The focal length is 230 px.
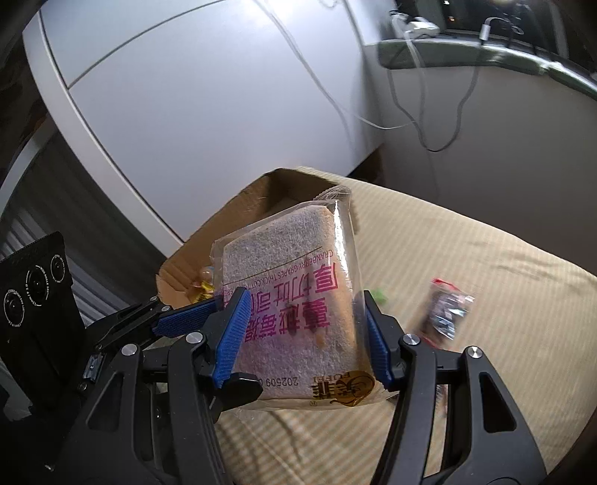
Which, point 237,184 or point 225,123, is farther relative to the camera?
point 237,184

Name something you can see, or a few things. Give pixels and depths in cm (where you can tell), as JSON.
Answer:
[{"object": "pack", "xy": [295, 295], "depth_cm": 10.8}, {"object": "beige striped cloth", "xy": [535, 348]}, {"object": "dark snack packet", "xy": [446, 312], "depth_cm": 15.2}]

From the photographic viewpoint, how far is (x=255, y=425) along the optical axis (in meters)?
0.169

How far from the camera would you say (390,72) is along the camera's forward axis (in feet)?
1.449

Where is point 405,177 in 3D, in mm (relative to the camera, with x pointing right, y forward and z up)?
(342, 676, 191)

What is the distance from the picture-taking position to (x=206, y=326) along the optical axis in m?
0.085

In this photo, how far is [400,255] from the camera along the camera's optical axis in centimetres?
24.7

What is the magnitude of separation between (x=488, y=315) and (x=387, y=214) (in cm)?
18.5

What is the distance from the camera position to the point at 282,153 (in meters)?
0.450

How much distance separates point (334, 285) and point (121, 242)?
511mm

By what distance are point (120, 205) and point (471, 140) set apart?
0.734 metres

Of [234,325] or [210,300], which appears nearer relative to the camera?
[234,325]

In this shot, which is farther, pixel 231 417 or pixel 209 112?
pixel 209 112

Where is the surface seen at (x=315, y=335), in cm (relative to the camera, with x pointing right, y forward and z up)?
(0.7, 9.5, -4.4)

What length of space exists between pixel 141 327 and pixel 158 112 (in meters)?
0.313

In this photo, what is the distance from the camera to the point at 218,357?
2.74 inches

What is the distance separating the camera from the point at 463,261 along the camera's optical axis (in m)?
0.208

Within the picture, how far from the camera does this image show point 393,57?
0.397 meters
